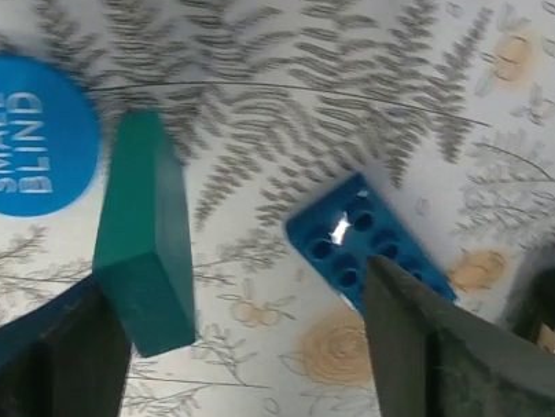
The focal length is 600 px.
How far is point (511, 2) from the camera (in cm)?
16.9
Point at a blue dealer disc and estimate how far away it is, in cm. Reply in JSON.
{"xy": [8, 119], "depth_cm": 16.8}
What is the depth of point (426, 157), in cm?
19.3
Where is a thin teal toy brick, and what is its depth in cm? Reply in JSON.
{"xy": [142, 258], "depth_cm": 11.8}
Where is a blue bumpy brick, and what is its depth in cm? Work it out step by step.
Location: (345, 230)
Endpoints: (335, 289), (407, 230)
Size in pixels = sqrt((407 - 335)**2 + (289 - 230)**2) = 93 px
True size ~ 3.1 cm
Depth = focal length * true size / size in pixels = 600 * 3.1 / 93 = 20.0 cm
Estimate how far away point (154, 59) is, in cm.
16.8
